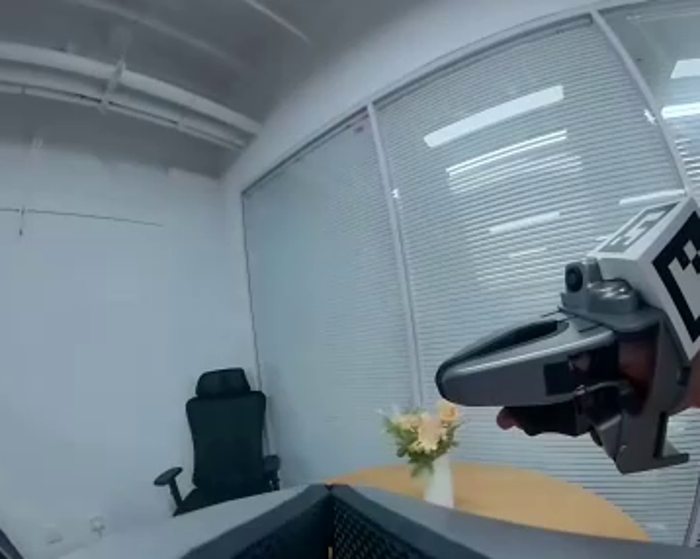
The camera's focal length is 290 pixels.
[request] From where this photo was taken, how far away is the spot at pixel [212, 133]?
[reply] 1.85 m
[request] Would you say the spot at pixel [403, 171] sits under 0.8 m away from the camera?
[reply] no
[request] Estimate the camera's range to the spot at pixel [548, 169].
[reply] 1.00 m
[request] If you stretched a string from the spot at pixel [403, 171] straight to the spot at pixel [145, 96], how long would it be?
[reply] 1.54 m
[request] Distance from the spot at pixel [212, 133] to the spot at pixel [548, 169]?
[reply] 1.92 m
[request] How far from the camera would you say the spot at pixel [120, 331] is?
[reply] 1.41 m
